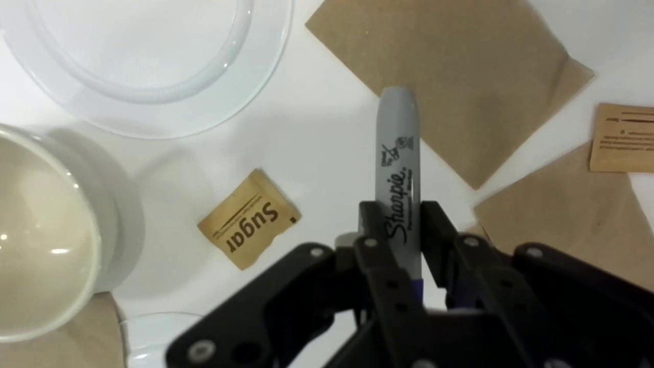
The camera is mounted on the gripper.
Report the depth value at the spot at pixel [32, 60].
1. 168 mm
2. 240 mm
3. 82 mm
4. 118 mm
2.
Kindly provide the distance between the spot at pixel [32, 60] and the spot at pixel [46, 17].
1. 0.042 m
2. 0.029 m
2.
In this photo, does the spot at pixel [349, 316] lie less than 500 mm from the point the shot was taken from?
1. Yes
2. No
1.
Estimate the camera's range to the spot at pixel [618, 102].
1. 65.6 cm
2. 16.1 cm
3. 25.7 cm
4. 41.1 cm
3.
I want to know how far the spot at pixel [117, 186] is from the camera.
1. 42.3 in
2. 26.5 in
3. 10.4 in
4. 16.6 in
3.
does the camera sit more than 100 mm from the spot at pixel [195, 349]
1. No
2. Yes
1.
